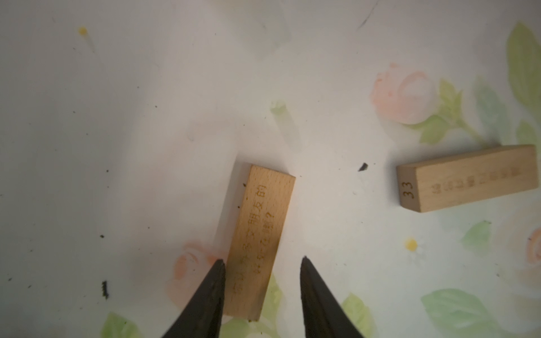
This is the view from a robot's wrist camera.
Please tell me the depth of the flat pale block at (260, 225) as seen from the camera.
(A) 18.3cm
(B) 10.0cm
B
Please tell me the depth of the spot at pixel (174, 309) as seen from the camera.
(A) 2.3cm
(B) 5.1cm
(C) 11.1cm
C
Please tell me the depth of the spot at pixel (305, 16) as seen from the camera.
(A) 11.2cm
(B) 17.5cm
A
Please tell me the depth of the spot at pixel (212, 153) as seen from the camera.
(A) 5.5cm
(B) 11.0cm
B
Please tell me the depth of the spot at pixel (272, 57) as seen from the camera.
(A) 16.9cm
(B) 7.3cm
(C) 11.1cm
C
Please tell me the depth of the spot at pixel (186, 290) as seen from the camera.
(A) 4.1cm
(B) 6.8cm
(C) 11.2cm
C
